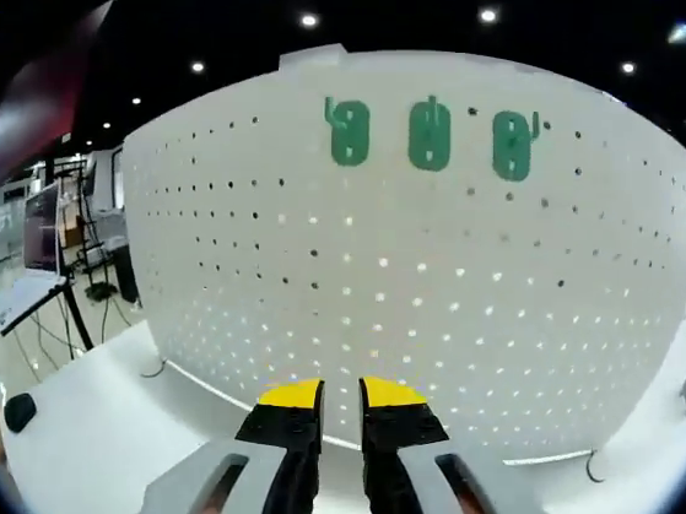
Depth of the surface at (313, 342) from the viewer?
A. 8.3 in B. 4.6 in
A
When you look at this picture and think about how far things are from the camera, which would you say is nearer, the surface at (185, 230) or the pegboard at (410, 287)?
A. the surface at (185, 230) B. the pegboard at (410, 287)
B
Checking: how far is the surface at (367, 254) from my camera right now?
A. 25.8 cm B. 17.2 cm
B
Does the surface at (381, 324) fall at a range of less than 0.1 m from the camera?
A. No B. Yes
A
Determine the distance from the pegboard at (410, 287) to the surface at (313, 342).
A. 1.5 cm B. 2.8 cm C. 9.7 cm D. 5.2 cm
C
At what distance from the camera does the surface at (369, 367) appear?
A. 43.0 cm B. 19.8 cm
B
